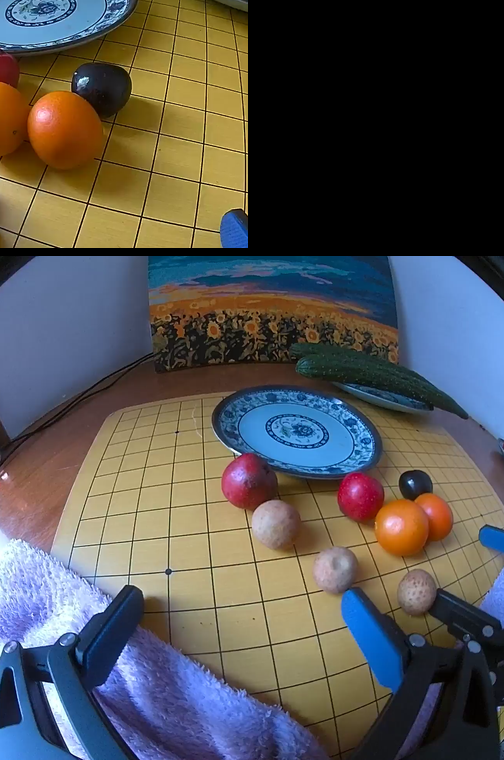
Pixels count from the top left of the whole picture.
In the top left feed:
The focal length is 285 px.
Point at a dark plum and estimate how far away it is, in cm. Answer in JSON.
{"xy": [102, 88], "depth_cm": 12.8}
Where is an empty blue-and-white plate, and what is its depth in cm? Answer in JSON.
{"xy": [42, 7], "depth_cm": 20.6}
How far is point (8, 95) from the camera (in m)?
0.118
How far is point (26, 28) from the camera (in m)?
0.187
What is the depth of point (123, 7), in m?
0.194
